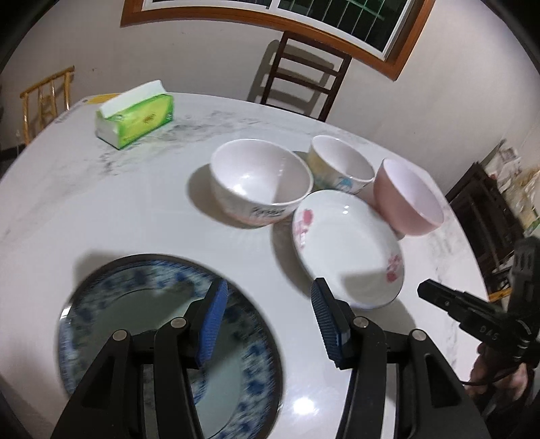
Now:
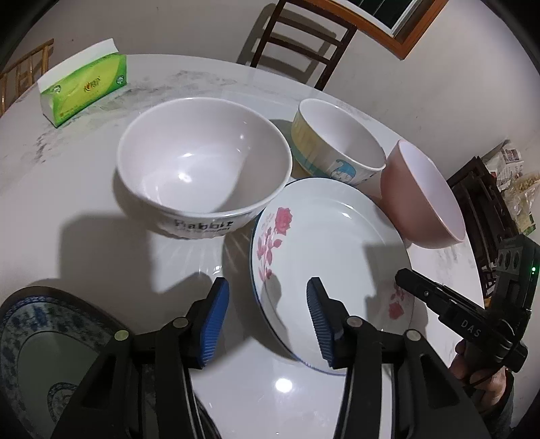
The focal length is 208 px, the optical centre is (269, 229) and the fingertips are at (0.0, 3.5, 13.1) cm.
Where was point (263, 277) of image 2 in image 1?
[300, 248]
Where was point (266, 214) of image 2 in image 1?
[298, 211]
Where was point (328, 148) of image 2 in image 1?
[333, 170]
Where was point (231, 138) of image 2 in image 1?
[270, 166]
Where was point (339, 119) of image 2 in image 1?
[340, 148]
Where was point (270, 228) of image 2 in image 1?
[300, 220]
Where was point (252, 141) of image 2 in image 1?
[284, 167]
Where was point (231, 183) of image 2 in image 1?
[272, 194]
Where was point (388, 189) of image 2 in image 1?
[379, 196]
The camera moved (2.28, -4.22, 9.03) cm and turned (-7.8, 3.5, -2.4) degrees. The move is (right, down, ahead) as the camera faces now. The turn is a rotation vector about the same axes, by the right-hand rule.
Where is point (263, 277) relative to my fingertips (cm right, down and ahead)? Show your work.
Match in image 1: (300, 248)
Lens distortion: small
With the camera's turn undone = (300, 248) rotated by (7.8, -3.5, 2.4) degrees = (287, 221)
Disparity in y = 221 - 277 = -56 px
Pixels from centre = 221 - 229 = -8 px
Depth = (focal length * move down - pixels from centre * move ahead) / disparity = (208 * (-4.22) - (-8) * 9.03) / (-56) = (-877.76 - (-72.24)) / (-56) = -805.52 / (-56) = 14.4 cm
Right of the camera = (x - centre x) * depth / focal length = (263 - 269) * 14.4 / 208 = -0.4 cm
Down from the camera = (y - centre y) * depth / focal length = (277 - 229) * 14.4 / 208 = 3.3 cm
From the fingertips = (right, down, depth) - fingertips = (-0.4, 3.3, 14.4) - (0.0, 3.5, 13.1) = (-0.4, -0.2, 1.3) cm
Between the fingers? maybe
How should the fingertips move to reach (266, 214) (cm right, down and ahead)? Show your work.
Match in image 1: (298, 211)
Lens distortion: small
With the camera's turn undone = (298, 211) rotated by (7.8, -3.5, 2.4) degrees = (287, 183)
Disparity in y = 183 - 214 = -31 px
Pixels from centre = 183 - 229 = -46 px
Depth = (focal length * move down - pixels from centre * move ahead) / disparity = (208 * (-4.22) - (-46) * 9.03) / (-31) = (-877.76 - (-415.38)) / (-31) = -462.38 / (-31) = 14.9 cm
Right of the camera = (x - centre x) * depth / focal length = (266 - 269) * 14.9 / 208 = -0.2 cm
Down from the camera = (y - centre y) * depth / focal length = (214 - 229) * 14.9 / 208 = -1.1 cm
From the fingertips = (right, down, depth) - fingertips = (-0.2, -1.1, 14.9) - (0.0, 3.5, 13.1) = (-0.2, -4.6, 1.8) cm
Between the fingers? no
